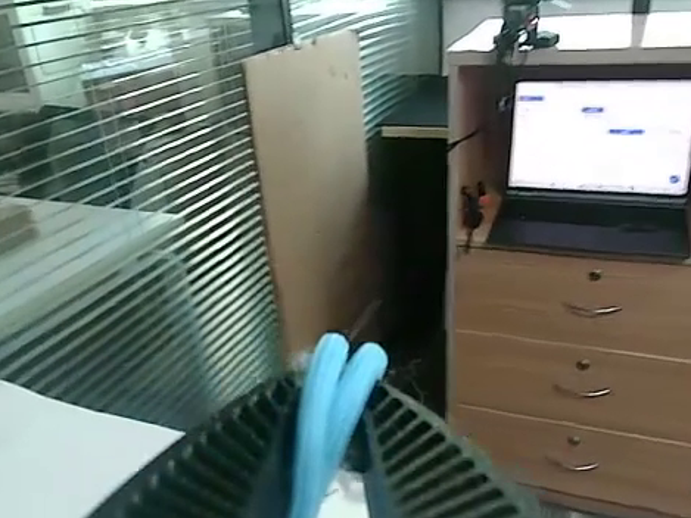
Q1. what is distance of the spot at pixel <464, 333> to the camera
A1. 51.7 inches

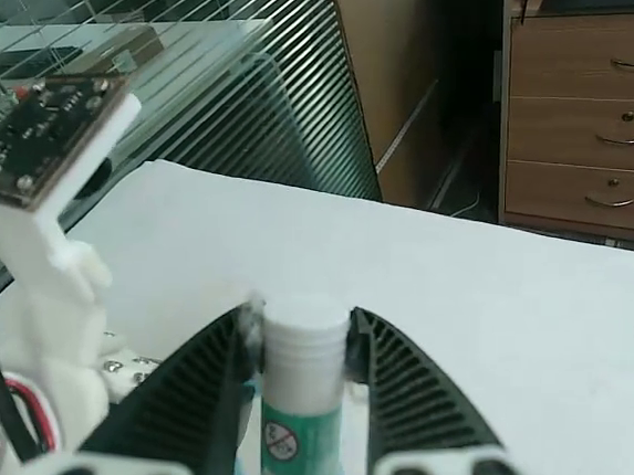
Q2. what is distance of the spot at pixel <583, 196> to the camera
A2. 50.3 inches

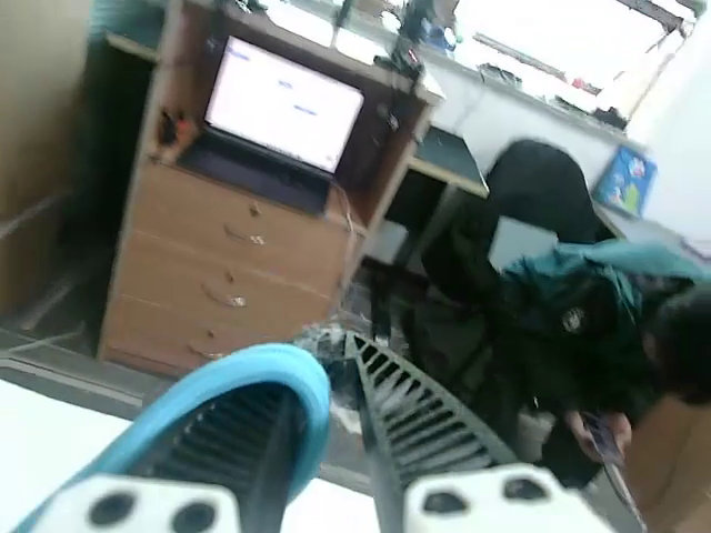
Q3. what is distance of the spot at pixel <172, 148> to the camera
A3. 43.7 inches

